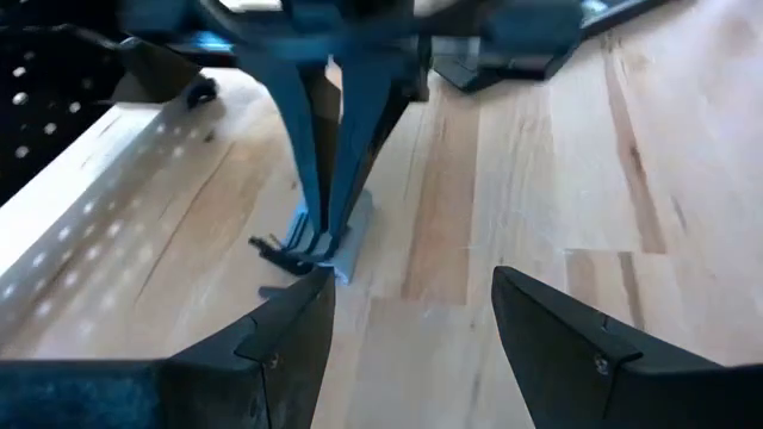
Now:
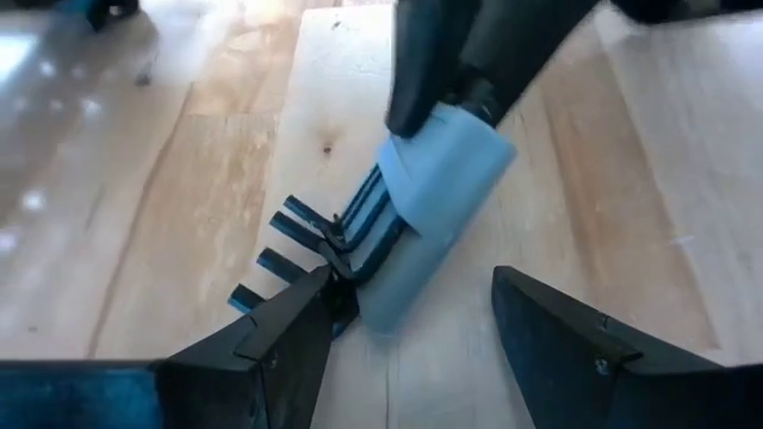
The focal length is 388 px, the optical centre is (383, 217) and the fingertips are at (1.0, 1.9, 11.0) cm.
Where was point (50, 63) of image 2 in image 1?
[163, 127]
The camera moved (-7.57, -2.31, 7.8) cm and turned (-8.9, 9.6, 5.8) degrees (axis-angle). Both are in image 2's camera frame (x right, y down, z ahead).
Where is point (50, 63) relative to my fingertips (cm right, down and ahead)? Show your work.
Match in image 1: (163, 127)
Lens distortion: small, but the shift is too small to rely on once the turn is undone
Estimated depth: about 18.6 cm
Right of the camera: about -16.2 cm
Down from the camera: about -7.5 cm
From the fingertips = (right, down, depth) - fingertips = (-16.2, -7.5, 18.6) - (1.0, 1.9, 11.0) = (-17.2, -9.4, 7.6) cm
Would the fingertips close on that exact spot? no
